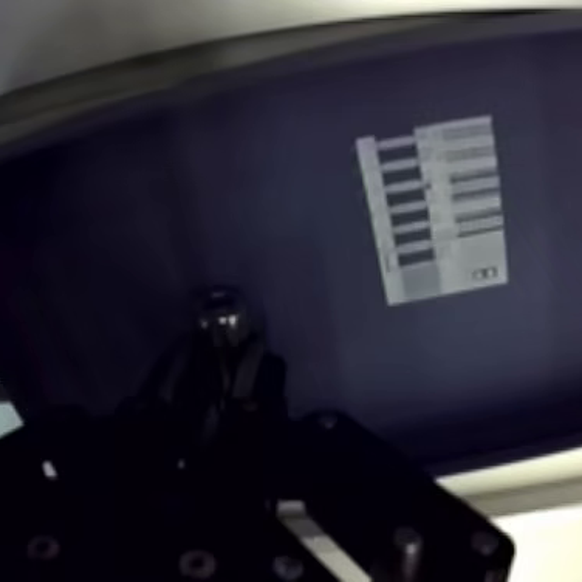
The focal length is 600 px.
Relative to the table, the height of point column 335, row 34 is 0 centimetres.
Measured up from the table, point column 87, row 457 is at 8 centimetres.
